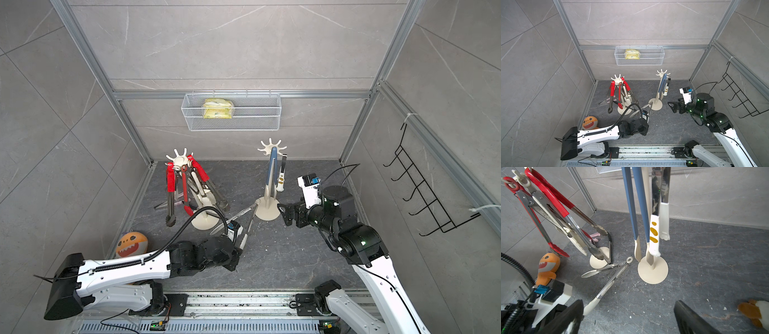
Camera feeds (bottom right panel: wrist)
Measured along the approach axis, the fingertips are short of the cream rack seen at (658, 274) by 26.9 cm.
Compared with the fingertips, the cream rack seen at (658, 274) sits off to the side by 12.4 cm right.
